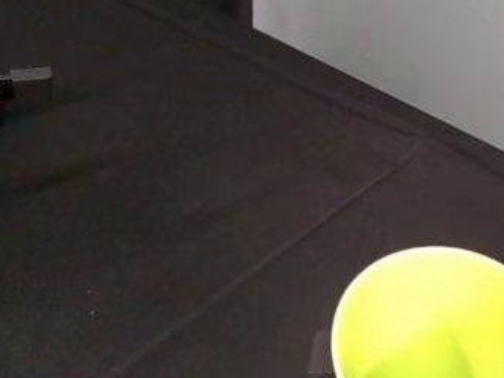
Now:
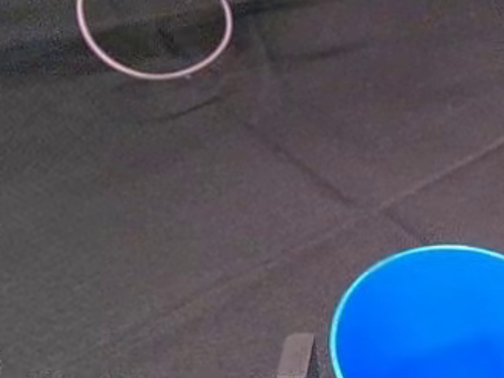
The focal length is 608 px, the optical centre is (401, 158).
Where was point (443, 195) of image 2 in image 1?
[153, 372]
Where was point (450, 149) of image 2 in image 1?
[172, 306]
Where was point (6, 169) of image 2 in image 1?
out of view
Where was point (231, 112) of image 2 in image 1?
out of view
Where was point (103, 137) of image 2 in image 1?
out of view
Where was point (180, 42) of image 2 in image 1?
out of view
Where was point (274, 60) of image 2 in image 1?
out of view
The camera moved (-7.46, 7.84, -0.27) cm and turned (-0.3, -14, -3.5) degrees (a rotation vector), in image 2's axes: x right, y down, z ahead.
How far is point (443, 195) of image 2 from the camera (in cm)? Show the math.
In image 1: (153, 372)
Lens distortion: small
With the camera's turn undone = (153, 372) rotated by (0.3, 14, 3.5) degrees = (302, 344)
Parallax in y = 344 - 195 = 149 px
Pixels from centre = 344 - 158 = 186 px
Depth = (focal length * move down - pixels from centre * move ahead) / parallax = (608 * 7.84 - 186 * (-0.27)) / 149 = (4766.72 - (-50.22)) / 149 = 4816.94 / 149 = 32.3 cm
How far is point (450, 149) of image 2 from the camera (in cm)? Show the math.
In image 1: (172, 306)
Lens distortion: small
With the camera's turn undone = (172, 306) rotated by (0.3, 14, 3.5) degrees = (323, 285)
Parallax in y = 285 - 149 = 136 px
Pixels from centre = 285 - 158 = 127 px
Depth = (focal length * move down - pixels from centre * move ahead) / parallax = (608 * 7.84 - 127 * (-0.27)) / 136 = (4766.72 - (-34.29)) / 136 = 4801.01 / 136 = 35.3 cm
